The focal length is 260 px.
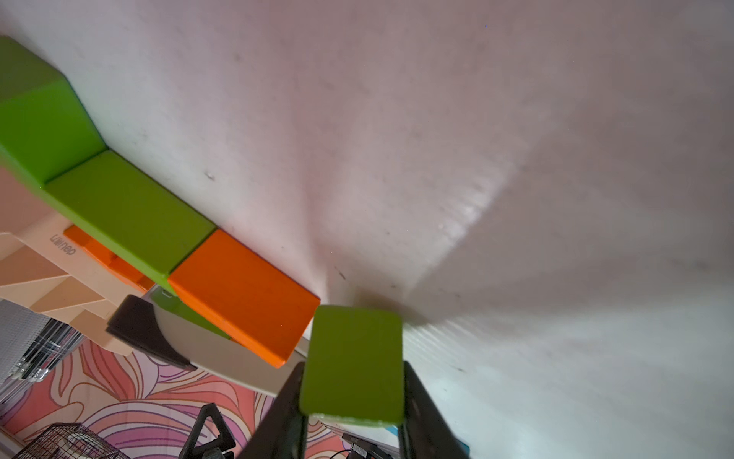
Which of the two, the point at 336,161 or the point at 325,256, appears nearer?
the point at 336,161

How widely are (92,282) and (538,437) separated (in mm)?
405

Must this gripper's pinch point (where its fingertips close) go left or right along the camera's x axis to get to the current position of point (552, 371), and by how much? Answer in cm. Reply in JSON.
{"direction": "right", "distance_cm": 6.2}

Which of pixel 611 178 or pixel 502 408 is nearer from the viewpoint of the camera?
pixel 611 178

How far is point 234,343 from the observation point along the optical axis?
179mm

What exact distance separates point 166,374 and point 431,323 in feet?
2.924

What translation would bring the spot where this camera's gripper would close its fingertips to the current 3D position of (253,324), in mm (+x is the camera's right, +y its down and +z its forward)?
(-44, -13, 15)

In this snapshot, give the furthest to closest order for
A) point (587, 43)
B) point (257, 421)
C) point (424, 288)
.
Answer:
point (257, 421)
point (424, 288)
point (587, 43)

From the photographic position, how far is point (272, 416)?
0.068 meters

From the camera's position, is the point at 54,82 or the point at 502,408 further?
the point at 502,408

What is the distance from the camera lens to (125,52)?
7.4 centimetres

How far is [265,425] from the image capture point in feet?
0.214

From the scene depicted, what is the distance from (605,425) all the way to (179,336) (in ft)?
0.725

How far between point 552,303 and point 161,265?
0.451ft

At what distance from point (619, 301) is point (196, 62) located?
0.110 m

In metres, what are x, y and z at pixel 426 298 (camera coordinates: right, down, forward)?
(0.024, 0.022, 0.088)

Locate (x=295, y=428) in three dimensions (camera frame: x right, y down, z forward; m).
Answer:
(-0.018, 0.056, 0.077)

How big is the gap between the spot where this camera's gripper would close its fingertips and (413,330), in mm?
29

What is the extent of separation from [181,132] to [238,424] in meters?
0.834

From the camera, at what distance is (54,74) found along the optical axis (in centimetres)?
9.5

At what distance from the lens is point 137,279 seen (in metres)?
0.201

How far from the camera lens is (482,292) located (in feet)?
0.238

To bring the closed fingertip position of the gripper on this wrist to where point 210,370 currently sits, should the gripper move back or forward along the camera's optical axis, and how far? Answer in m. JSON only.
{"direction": "forward", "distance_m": 0.075}

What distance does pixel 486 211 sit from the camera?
0.055 metres

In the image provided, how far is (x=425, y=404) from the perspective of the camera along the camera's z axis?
7.1cm

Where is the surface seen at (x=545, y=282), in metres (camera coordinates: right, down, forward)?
(0.045, 0.012, 0.060)

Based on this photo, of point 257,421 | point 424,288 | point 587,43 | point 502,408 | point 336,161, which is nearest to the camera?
point 587,43
